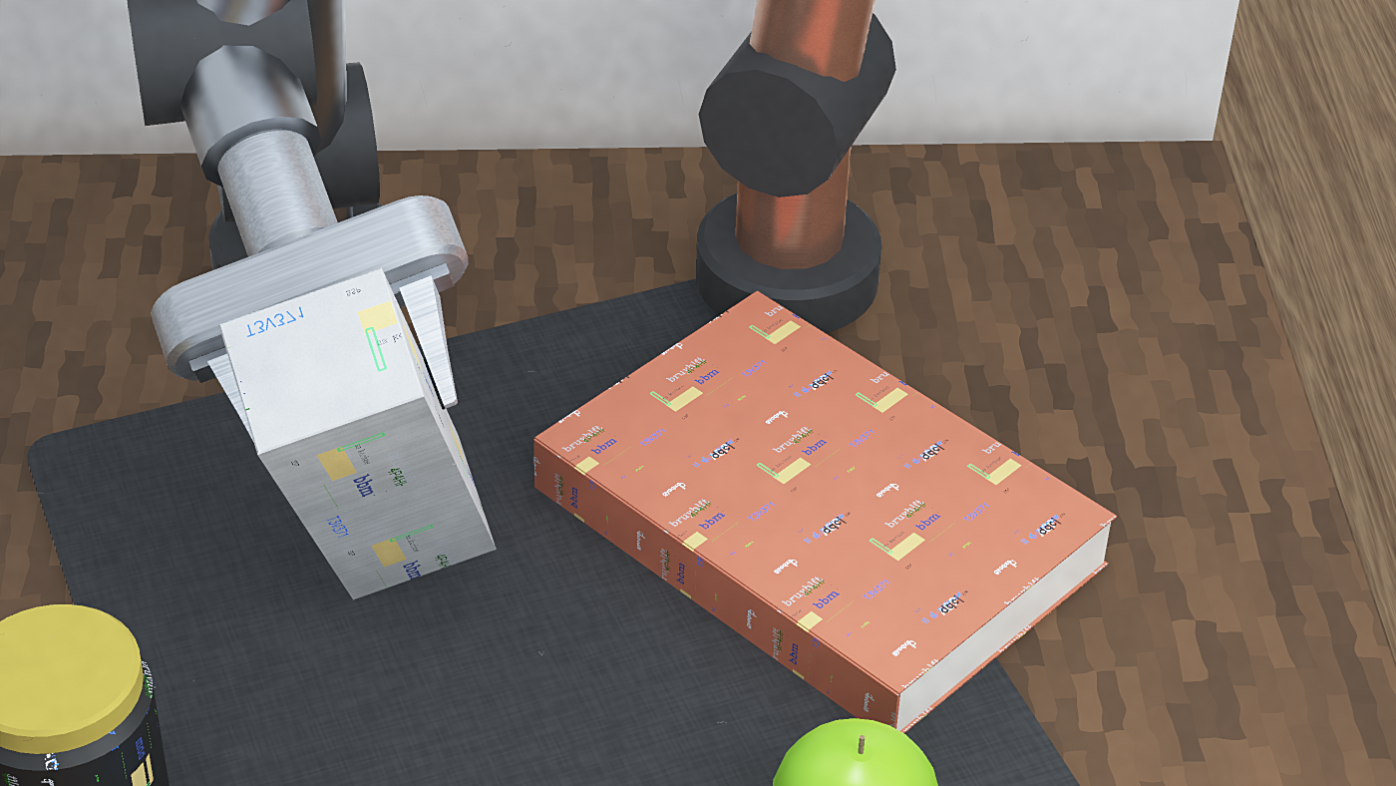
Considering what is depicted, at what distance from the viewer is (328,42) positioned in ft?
4.45

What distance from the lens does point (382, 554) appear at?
1276 millimetres

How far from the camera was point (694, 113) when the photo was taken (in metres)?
1.68

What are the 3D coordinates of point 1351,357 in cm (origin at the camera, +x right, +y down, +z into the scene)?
(66.2, -3.6, 272.3)

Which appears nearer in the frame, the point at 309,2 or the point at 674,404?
the point at 309,2

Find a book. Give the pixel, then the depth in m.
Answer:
(824, 510), 1.349 m

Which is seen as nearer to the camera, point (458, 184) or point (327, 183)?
point (327, 183)

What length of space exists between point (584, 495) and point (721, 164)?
20.1cm

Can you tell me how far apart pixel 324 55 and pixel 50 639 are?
1.146ft

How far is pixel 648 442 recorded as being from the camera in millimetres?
1383

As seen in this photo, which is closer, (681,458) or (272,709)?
(272,709)

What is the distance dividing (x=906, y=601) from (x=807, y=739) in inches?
4.95

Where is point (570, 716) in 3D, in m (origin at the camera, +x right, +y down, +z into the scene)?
(-0.061, 0.155, 1.290)

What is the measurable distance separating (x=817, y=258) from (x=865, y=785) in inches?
15.75

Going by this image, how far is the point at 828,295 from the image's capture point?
4.857ft

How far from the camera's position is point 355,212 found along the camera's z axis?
59.92 inches

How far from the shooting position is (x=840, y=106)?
140.5 cm

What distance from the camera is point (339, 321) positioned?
115.1 centimetres
